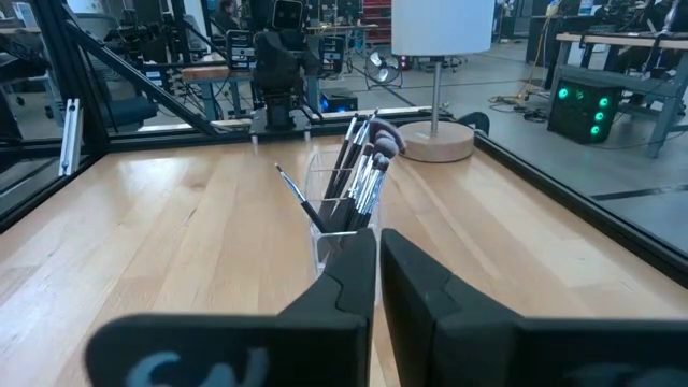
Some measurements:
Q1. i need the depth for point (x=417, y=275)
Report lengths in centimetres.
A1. It's roughly 7.5 centimetres from the lens.

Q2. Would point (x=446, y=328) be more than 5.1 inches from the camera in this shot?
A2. no

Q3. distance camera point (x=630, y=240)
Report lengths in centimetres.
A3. Roughly 38.4 centimetres.

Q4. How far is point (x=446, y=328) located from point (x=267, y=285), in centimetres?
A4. approx 31.5 centimetres

